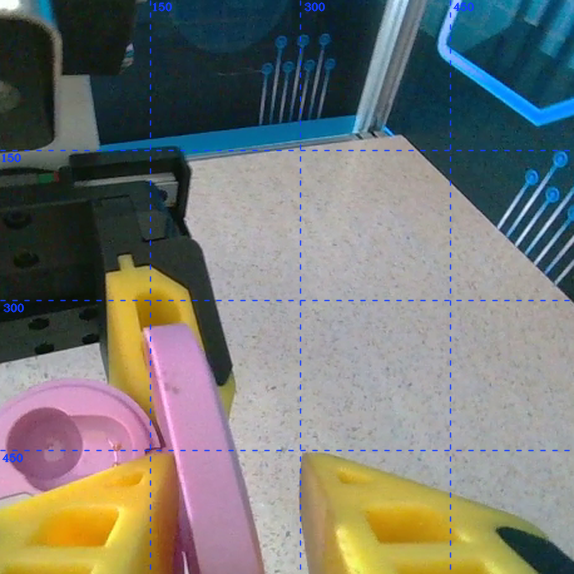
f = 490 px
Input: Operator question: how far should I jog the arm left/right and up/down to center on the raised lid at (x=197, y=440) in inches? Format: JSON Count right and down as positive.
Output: {"right_in": -0.2, "down_in": -0.9}
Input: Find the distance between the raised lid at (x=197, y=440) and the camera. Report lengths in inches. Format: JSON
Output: {"result_in": 2.8}
